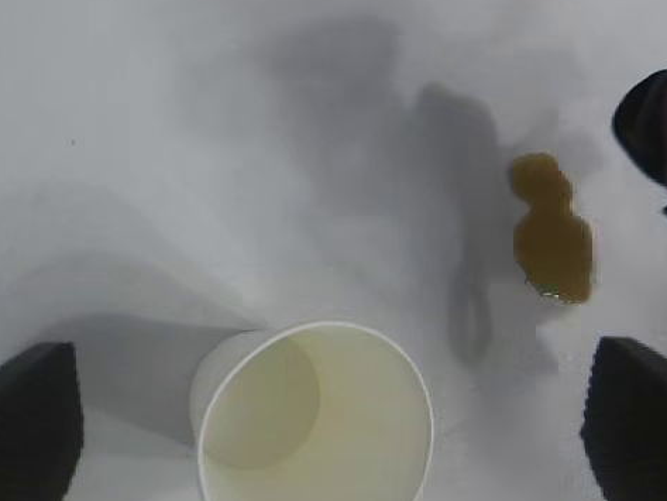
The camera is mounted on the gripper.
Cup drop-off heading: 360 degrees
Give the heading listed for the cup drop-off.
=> The cup drop-off heading is 360 degrees.
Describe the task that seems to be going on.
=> The gripper seems to be working near a pale cup and a brown spill on a white surface, perhaps to pick up the cup or clean up the spill.
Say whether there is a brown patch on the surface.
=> Yes, there is.
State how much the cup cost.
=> Can't tell from the photo.
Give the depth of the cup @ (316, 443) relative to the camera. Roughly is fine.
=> 27 cm
